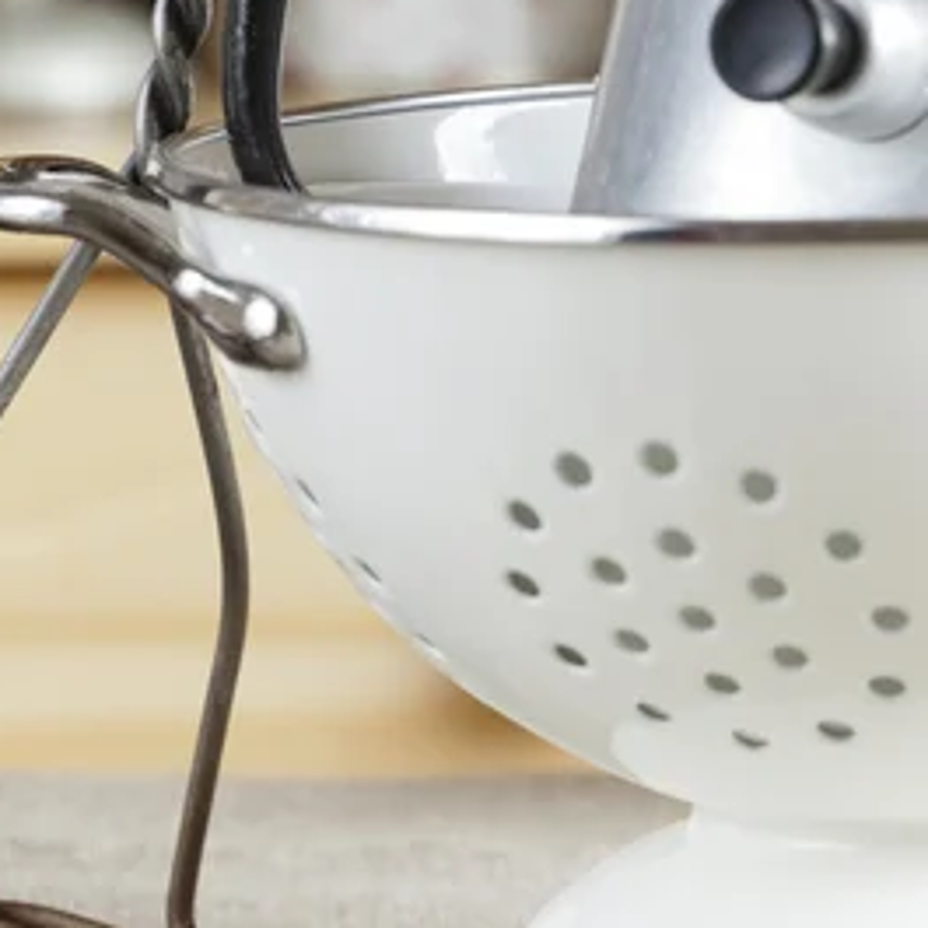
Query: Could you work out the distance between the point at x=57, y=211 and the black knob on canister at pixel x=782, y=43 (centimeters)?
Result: 9.6
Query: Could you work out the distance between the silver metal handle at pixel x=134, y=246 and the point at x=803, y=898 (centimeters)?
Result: 10.7
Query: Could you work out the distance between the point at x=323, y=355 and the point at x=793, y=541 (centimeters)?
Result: 5.7
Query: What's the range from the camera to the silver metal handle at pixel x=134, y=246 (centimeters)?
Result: 67.6
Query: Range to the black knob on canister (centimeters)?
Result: 62.7
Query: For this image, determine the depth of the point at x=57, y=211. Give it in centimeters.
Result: 67.7
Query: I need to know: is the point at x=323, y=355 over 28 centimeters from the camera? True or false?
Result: True.
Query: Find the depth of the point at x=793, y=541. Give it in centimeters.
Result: 62.7
